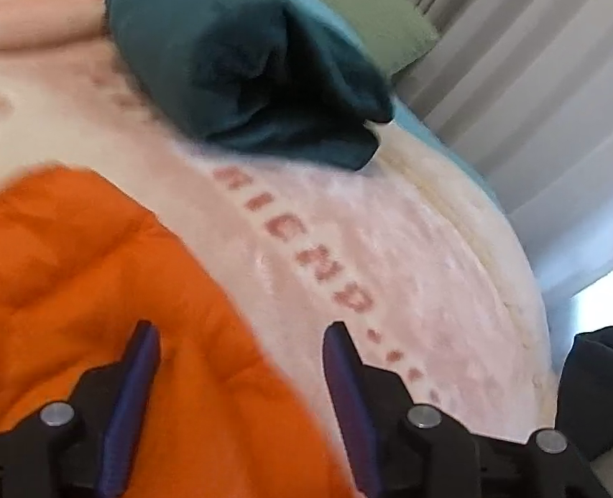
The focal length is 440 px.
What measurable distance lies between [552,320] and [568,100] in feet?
1.644

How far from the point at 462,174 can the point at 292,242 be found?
0.345 metres

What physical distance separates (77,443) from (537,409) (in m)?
0.489

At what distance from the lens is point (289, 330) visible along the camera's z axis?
270mm

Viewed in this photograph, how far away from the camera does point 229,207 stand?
301 millimetres

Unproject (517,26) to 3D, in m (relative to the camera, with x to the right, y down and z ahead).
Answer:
(0.507, -0.491, 0.846)

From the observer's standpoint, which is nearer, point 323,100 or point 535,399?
point 323,100

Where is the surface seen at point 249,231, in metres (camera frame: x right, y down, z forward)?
(-0.038, -0.012, 0.298)

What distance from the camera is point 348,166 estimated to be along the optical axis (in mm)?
421

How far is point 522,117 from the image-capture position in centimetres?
93.1

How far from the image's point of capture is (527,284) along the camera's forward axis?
510mm

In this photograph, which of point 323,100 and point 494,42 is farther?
point 494,42

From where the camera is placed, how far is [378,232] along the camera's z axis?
0.367 metres

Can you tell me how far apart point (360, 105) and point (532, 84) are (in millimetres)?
728

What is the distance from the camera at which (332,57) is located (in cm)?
37.7

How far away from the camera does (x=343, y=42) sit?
415 mm

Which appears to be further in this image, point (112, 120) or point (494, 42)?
point (494, 42)
